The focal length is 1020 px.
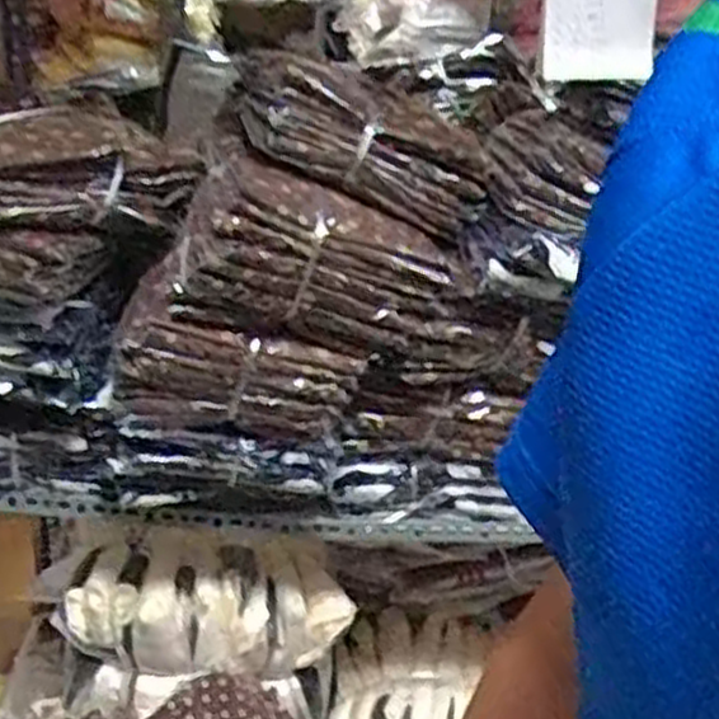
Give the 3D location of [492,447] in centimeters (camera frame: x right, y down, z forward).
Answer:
(15.6, 10.4, 120.4)

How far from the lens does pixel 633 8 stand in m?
1.01

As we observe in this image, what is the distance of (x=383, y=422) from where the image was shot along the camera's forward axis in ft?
3.81

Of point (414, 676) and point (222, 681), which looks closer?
point (222, 681)

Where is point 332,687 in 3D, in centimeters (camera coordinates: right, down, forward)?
(-4.3, 51.9, 160.8)

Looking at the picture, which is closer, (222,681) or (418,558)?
(222,681)

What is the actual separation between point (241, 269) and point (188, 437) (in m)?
0.22

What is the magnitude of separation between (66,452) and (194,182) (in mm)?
345

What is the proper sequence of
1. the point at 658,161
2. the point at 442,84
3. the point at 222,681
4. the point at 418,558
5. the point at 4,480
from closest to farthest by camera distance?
the point at 658,161
the point at 4,480
the point at 222,681
the point at 442,84
the point at 418,558

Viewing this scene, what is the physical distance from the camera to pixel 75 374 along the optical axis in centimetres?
107.0

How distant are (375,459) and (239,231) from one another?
1.159 ft

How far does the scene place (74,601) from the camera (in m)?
1.33

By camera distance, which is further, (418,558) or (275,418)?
(418,558)

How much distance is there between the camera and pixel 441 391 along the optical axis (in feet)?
3.73

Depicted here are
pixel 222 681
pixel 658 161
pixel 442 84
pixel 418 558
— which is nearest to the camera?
pixel 658 161

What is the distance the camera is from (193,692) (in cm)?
130.5

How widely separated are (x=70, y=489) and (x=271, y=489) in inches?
9.80

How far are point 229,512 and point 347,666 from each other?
21.12 inches

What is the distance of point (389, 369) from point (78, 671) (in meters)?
0.88

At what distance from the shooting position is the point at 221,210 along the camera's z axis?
970 mm

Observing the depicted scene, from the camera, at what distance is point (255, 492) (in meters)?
1.16

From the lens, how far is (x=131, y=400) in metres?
1.07

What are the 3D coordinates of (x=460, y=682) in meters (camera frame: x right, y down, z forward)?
(0.155, 0.495, 1.566)
